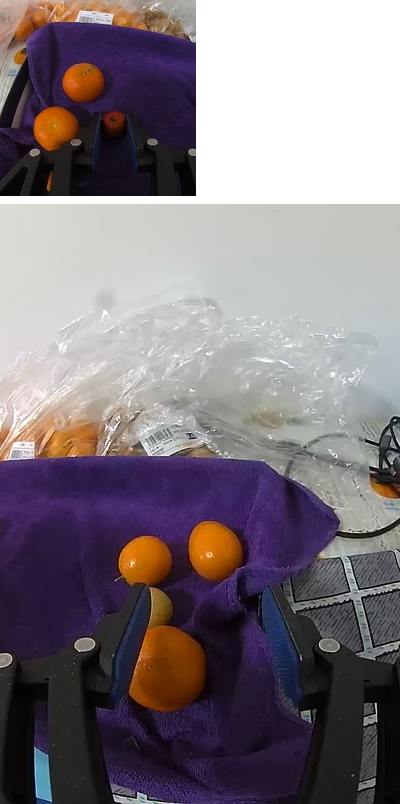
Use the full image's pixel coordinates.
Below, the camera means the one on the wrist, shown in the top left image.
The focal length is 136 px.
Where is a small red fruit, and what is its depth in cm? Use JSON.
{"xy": [114, 123], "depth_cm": 11.0}
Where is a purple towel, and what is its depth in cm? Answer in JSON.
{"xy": [160, 70], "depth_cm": 17.6}
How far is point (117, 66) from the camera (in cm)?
17.0
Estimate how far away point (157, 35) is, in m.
0.173
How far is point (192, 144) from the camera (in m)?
0.122
